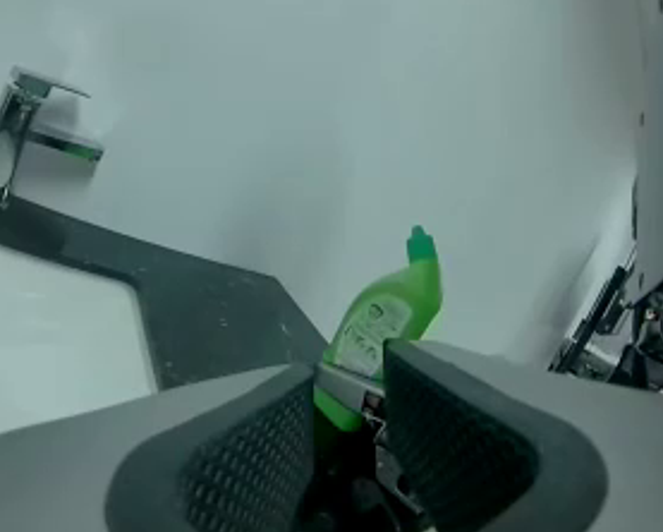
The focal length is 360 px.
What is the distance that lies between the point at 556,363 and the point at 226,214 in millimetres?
3098

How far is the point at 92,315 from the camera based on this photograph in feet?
1.206

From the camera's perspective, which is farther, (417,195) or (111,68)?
(417,195)

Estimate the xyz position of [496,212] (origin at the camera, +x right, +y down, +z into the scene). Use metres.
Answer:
(0.563, -0.167, 1.159)

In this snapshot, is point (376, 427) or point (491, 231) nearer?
point (376, 427)

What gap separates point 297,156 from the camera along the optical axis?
24.98 inches

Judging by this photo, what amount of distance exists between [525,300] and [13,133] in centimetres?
203.0

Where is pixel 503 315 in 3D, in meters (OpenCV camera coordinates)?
(0.815, 0.261, 1.670)

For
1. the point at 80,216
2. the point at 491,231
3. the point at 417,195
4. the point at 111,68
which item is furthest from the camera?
the point at 491,231

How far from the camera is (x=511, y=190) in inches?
45.31

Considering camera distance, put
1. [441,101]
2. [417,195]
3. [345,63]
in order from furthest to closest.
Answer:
[417,195] > [441,101] > [345,63]

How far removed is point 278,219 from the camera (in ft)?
2.237

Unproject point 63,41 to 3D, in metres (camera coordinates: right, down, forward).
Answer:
(-0.356, -0.266, 0.347)

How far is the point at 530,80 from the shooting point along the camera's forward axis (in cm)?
93.3

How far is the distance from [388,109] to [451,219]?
0.440m

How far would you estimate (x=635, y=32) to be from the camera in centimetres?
133.5

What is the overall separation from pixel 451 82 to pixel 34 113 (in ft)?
2.651

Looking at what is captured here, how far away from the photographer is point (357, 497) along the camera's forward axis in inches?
14.14

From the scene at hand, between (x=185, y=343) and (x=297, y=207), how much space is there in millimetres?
367

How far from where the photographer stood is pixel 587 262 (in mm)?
2397

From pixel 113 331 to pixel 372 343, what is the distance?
0.276m

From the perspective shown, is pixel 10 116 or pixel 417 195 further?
pixel 417 195

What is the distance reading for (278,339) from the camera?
1.721 feet
